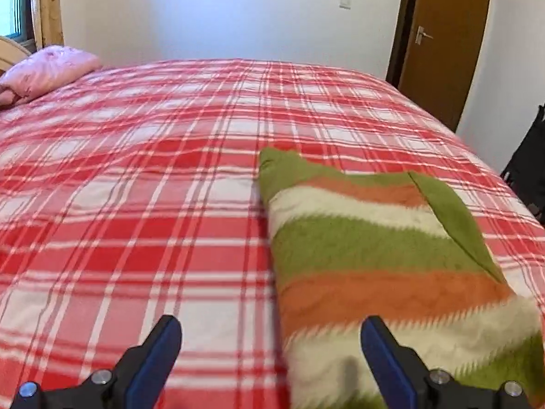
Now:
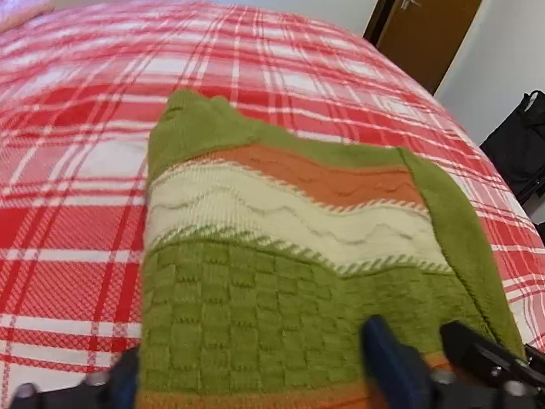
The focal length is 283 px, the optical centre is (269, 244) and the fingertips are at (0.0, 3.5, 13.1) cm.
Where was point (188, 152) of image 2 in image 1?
[286, 184]
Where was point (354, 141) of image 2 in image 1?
[383, 173]
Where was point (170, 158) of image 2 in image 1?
[277, 187]
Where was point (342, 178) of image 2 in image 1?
[374, 192]
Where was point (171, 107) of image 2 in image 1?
[266, 159]
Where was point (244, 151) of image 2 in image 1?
[316, 180]
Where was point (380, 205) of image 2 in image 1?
[399, 205]
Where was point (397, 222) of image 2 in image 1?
[410, 213]
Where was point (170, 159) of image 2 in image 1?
[277, 188]
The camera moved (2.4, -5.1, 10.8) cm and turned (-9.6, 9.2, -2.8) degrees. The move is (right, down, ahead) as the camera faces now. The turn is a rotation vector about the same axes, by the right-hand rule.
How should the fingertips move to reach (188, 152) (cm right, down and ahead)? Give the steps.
Same point in image 1: (286, 184)
Lens distortion: too large to triangulate
Depth by eye ≈ 12.2 cm
Right of the camera ≈ -3.7 cm
Down from the camera ≈ -4.2 cm
From the fingertips = (right, down, depth) - fingertips = (-3.7, -4.2, 12.2) - (0.0, 3.5, 13.1) = (-3.7, -7.7, -0.9) cm
Between the fingers? no
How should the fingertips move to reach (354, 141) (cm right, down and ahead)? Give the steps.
Same point in image 1: (383, 173)
Lens distortion: too large to triangulate
Depth by eye ≈ 25.4 cm
Right of the camera ≈ 8.3 cm
Down from the camera ≈ -10.1 cm
From the fingertips = (right, down, depth) - fingertips = (8.3, -10.1, 25.4) - (0.0, 3.5, 13.1) = (8.3, -13.6, 12.3) cm
Between the fingers? no
